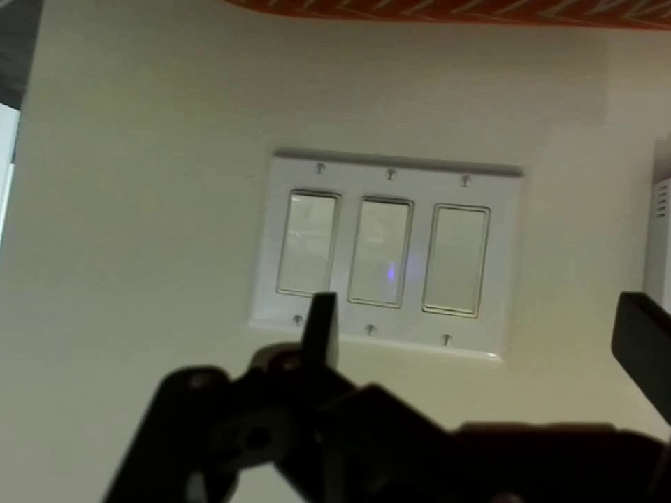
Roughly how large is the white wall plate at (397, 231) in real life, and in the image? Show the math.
True span: about 15.9 cm
Opposite edges: (262, 233), (512, 264)
Apparent span = sqrt((512 - 262)^2 + (264 - 233)^2) = 252 px
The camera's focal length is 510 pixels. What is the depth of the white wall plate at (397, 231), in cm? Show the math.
Distance = focal length * true span / apparent span = 510 * 15.9 / 252 = 32.2 cm
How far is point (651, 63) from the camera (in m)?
0.31
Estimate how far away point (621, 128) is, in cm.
31.2
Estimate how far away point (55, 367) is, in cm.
34.2
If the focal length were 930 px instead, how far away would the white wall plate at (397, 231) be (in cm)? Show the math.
Distance = focal length * true span / apparent span = 930 * 15.9 / 252 = 58.7 cm
